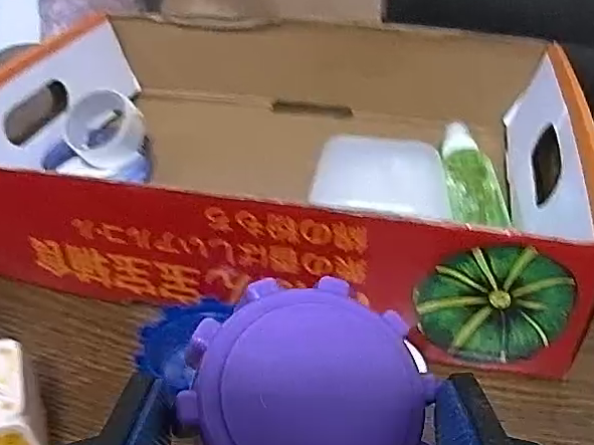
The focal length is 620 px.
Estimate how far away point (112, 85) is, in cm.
42.6
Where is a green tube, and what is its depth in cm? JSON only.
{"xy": [474, 180], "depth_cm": 29.4}
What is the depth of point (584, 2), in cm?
37.0
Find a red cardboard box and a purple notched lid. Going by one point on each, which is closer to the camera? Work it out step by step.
Red cardboard box: pixel (213, 245), depth ≈ 22.6 cm
Purple notched lid: pixel (309, 416), depth ≈ 10.7 cm
Depths: 10.7 < 22.6
Answer: purple notched lid
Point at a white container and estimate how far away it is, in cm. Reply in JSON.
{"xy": [379, 175], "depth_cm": 28.1}
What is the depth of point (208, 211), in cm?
21.7
